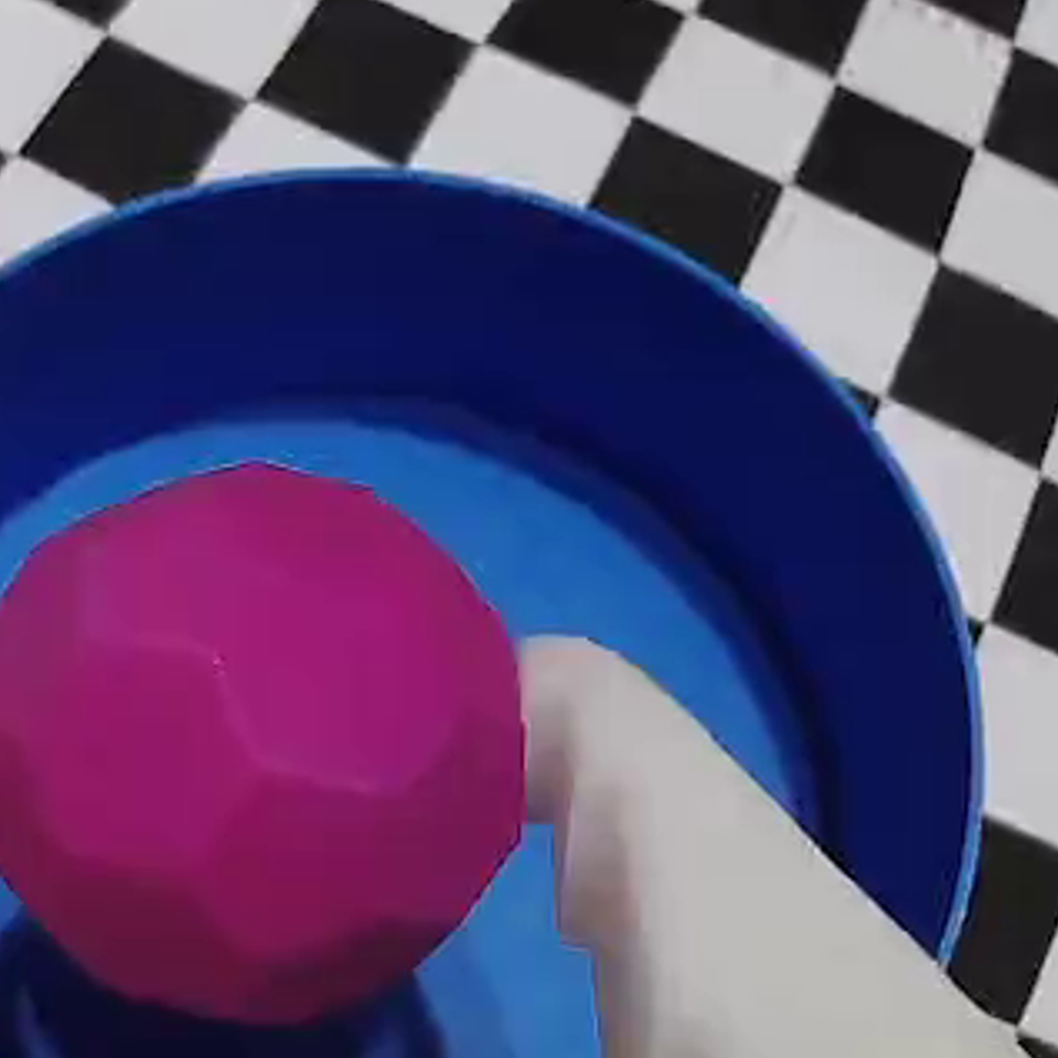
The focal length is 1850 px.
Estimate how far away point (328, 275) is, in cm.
17.3
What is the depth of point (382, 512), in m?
0.119
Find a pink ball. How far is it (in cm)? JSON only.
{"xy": [248, 732], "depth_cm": 10.3}
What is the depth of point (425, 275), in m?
0.173
